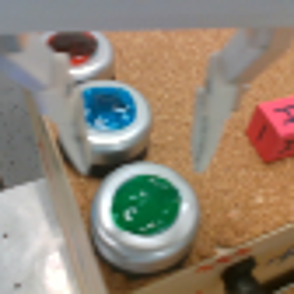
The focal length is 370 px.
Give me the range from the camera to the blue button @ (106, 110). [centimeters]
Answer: 26.0 centimeters
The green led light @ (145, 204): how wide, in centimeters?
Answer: 4.0 centimeters
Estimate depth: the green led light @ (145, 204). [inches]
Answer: 8.5 inches
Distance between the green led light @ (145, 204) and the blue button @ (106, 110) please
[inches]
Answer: 3.1 inches
